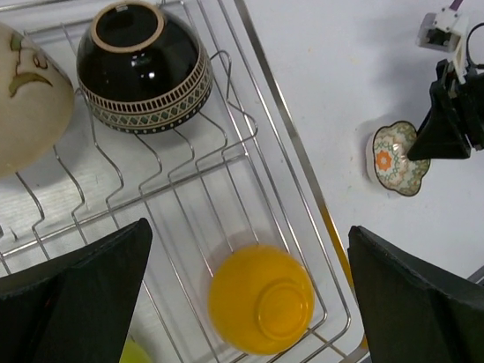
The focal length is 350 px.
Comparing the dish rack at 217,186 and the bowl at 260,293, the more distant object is the dish rack.
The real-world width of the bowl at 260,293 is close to 100 mm.
